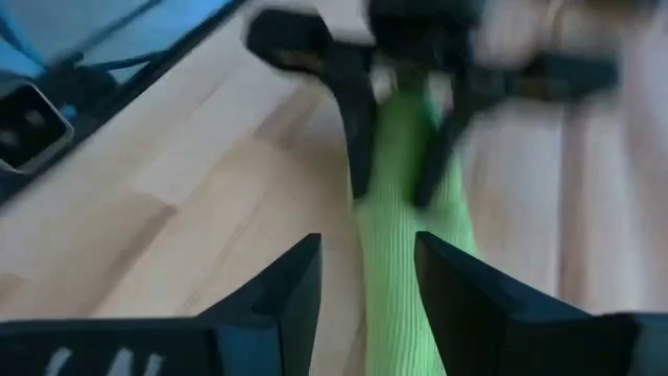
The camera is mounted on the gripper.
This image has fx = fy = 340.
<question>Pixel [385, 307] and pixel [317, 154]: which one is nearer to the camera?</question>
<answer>Pixel [385, 307].</answer>
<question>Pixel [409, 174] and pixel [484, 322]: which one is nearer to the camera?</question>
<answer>Pixel [484, 322].</answer>
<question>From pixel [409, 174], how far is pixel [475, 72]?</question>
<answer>2.5 inches.</answer>
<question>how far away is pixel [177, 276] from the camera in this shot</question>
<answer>7.1 inches.</answer>
